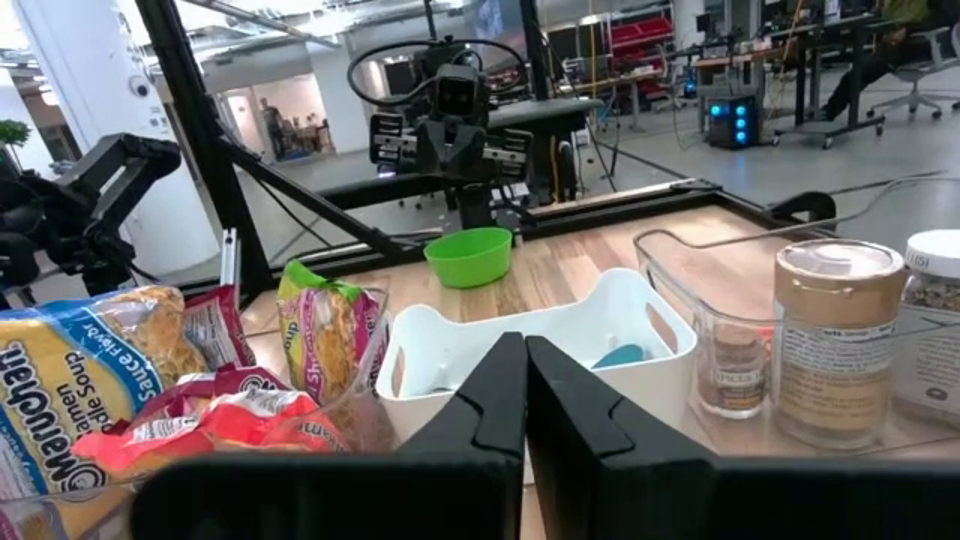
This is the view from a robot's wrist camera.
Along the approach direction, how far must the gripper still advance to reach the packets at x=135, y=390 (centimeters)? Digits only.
16.3
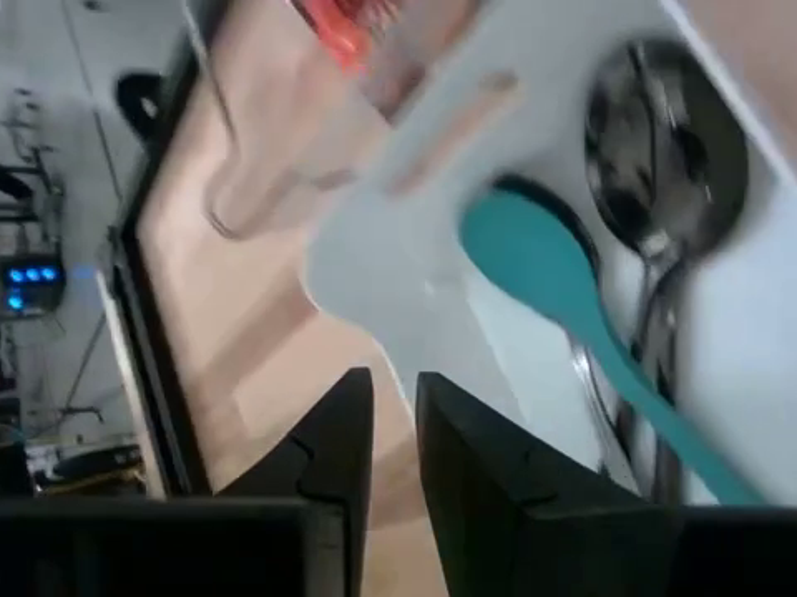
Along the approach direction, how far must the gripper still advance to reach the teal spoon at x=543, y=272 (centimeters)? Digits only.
8.3
